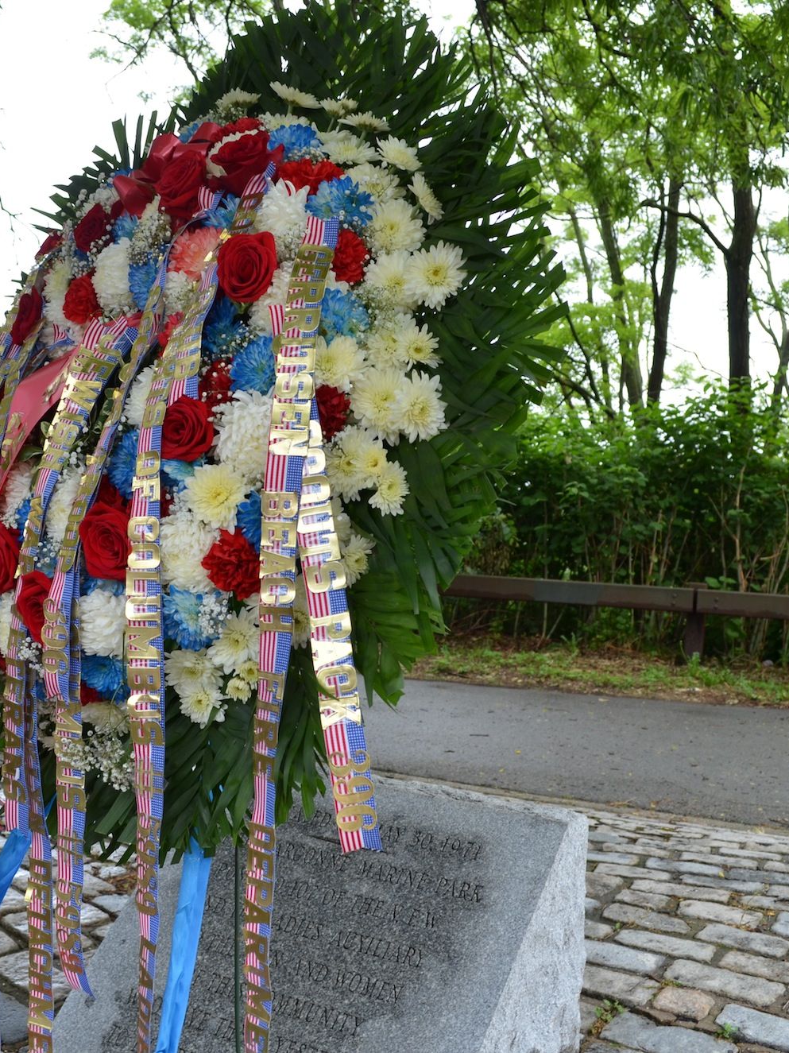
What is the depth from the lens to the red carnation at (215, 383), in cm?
202.3
